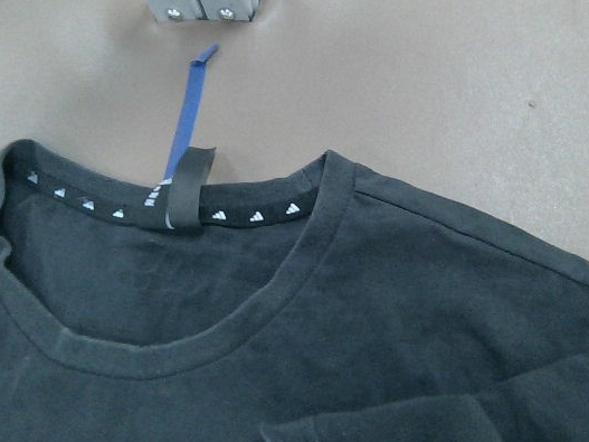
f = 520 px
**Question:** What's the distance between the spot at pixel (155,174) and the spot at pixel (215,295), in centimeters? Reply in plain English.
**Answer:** The spot at pixel (155,174) and the spot at pixel (215,295) sit about 8.2 centimeters from each other.

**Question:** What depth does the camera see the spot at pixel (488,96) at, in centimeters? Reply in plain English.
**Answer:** The distance between the lens and the spot at pixel (488,96) is 27.5 centimeters.

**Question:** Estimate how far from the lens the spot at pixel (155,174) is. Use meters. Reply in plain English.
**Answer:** From the lens, the spot at pixel (155,174) is about 0.288 meters away.

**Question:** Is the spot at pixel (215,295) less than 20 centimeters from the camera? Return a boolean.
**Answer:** False

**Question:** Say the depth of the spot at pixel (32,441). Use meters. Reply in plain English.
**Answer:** The estimated depth of the spot at pixel (32,441) from the camera is 0.238 meters.

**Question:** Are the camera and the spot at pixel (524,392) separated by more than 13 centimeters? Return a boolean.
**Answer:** True

